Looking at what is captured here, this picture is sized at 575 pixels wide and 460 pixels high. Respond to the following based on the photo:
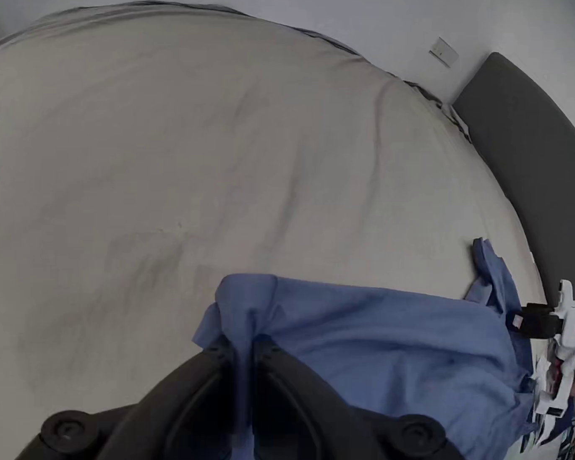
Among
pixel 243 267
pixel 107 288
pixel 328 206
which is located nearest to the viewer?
pixel 107 288

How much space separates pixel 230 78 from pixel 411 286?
1.168 ft

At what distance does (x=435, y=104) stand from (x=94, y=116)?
1.315 metres

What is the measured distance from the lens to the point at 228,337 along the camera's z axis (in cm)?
10.5

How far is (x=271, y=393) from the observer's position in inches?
2.94

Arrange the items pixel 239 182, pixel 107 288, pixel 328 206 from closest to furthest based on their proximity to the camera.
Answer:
pixel 107 288 < pixel 239 182 < pixel 328 206

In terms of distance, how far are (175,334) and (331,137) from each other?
11.40 inches

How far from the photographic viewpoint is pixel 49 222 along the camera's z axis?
11.6 centimetres

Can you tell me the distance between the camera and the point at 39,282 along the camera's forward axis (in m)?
0.096

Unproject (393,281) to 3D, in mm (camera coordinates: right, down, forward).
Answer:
(107, 50, 222)

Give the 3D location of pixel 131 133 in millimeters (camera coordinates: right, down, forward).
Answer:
(-147, -96, 184)

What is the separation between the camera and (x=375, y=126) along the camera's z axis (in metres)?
0.392

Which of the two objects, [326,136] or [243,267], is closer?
[243,267]

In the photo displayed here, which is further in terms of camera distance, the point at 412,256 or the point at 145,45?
the point at 145,45

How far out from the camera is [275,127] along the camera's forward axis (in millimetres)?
267

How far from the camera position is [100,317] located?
109 millimetres

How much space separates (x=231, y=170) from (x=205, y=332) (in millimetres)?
140

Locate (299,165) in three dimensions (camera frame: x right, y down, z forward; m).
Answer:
(0.014, -0.067, 0.247)

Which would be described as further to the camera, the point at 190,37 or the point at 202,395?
the point at 190,37

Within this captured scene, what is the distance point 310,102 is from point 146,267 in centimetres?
33.0

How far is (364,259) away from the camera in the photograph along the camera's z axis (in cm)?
21.9

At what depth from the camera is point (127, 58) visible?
0.251 m

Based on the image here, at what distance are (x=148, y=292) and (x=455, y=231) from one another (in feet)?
1.387
